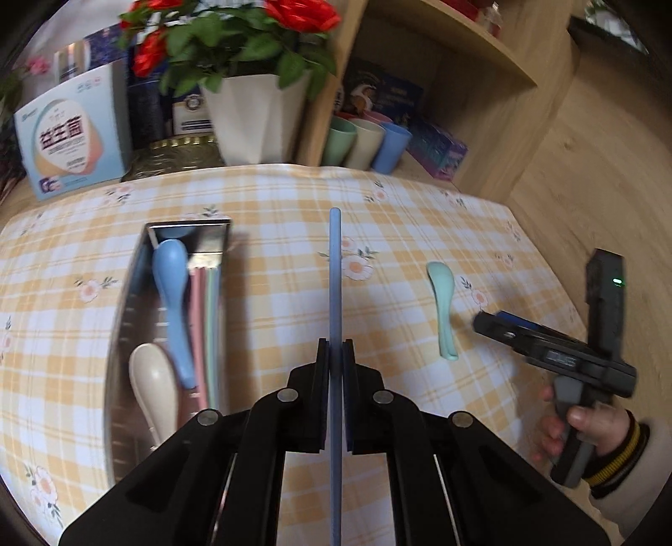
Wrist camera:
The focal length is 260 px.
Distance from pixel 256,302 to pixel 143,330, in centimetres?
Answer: My estimate is 11.3 cm.
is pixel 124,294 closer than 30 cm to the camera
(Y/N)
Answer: Y
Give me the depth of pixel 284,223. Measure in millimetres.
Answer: Looks like 309 mm.
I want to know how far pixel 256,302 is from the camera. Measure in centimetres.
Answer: Somewhere near 23.3 cm.
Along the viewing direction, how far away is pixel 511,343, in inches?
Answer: It's roughly 6.3 in from the lens.
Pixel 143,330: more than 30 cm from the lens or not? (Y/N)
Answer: N
